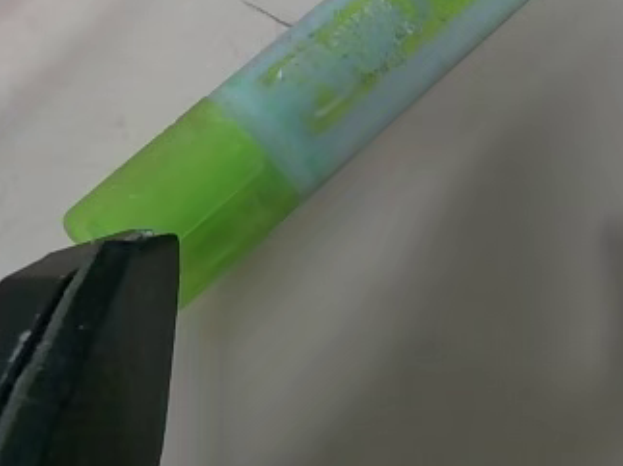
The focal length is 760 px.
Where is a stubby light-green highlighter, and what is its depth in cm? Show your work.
Pixel: (255, 147)
Edge pixels: (285, 34), (372, 137)
Apparent size = sqrt((372 - 285)^2 + (137 - 34)^2) = 135 px
True size: about 2.2 cm
Depth = focal length * true size / apparent size = 760 * 2.2 / 135 = 12.4 cm
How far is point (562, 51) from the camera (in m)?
0.14
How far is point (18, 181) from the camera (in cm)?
12.3
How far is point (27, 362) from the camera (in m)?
0.06
